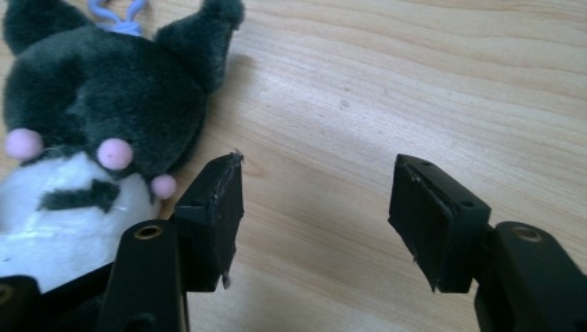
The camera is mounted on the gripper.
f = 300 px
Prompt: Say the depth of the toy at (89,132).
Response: 10.1 cm

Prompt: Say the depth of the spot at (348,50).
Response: 15.7 cm

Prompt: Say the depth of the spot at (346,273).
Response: 13.8 cm

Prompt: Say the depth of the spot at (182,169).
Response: 14.4 cm

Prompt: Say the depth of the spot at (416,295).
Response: 13.7 cm

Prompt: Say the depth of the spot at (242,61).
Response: 15.4 cm

